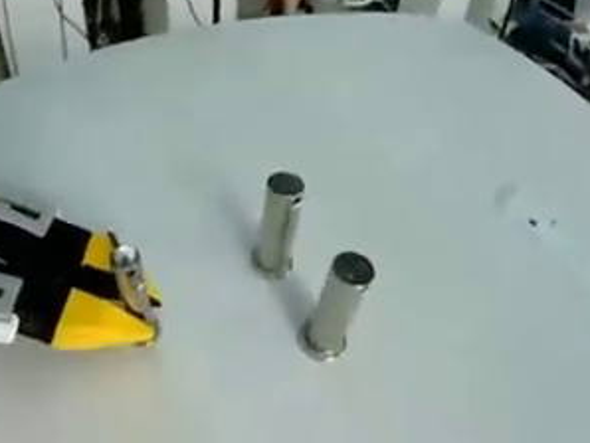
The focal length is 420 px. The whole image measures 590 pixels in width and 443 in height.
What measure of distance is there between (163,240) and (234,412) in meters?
0.120

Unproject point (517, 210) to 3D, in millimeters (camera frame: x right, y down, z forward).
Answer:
(206, -18, 346)

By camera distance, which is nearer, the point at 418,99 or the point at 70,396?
the point at 70,396

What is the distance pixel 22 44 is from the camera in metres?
1.489

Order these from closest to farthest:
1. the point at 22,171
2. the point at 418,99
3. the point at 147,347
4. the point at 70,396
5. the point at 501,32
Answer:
the point at 70,396, the point at 147,347, the point at 22,171, the point at 418,99, the point at 501,32

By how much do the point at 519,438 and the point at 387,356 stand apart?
100mm

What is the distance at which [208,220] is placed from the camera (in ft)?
0.893

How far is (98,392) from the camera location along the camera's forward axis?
0.177 metres

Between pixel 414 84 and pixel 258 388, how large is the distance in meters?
0.428

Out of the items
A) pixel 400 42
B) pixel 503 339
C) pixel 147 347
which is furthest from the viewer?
pixel 400 42

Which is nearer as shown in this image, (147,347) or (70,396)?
(70,396)

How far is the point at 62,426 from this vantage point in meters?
0.160

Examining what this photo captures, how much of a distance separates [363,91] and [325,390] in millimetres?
340

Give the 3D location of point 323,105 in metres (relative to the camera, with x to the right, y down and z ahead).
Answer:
(0.032, -0.115, 0.408)

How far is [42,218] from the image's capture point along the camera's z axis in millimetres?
175

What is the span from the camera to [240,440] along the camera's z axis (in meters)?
0.175

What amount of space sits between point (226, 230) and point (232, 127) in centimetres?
12.5

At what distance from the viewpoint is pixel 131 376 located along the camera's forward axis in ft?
0.614

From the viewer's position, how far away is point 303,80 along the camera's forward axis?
44.6cm

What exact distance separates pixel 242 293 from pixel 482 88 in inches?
19.59

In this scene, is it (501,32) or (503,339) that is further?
(501,32)

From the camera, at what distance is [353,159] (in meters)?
0.348

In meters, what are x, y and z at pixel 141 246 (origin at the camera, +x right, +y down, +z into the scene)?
(-0.095, 0.014, 0.249)
